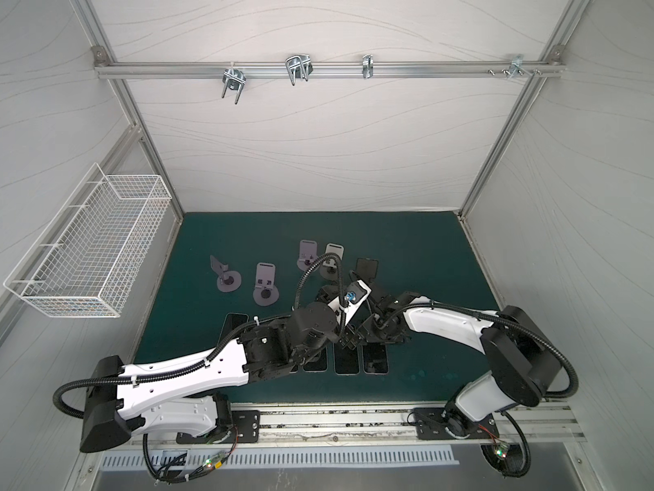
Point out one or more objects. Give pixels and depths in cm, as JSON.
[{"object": "teal phone on black stand", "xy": [345, 365], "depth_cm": 85.0}, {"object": "phone on far-left stand", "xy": [320, 365], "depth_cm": 84.2}, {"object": "aluminium base rail", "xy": [552, 426], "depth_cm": 75.6}, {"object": "white slotted cable duct", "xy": [221, 459], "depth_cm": 69.7}, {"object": "white wire basket", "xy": [92, 260], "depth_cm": 69.8}, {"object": "small metal bracket", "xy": [368, 68], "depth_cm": 80.0}]
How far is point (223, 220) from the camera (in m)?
1.222
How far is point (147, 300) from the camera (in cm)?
103.4
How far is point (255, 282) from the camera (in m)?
0.951
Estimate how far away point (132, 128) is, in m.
0.933
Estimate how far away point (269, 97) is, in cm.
89.4
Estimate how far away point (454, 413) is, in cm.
66.8
